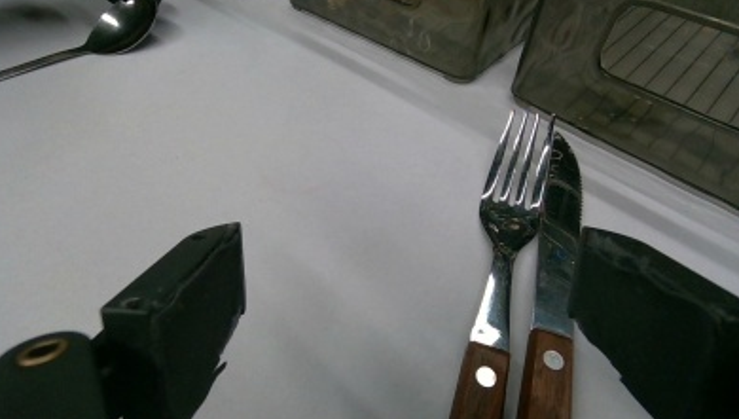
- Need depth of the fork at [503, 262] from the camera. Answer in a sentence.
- The fork at [503, 262] sits about 15.1 centimetres away.
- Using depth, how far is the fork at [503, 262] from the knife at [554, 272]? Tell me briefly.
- Looks like 1.8 centimetres.
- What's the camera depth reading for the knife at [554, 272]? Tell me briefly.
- 14.6 centimetres, roughly.
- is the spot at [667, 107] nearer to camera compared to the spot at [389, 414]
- Nope
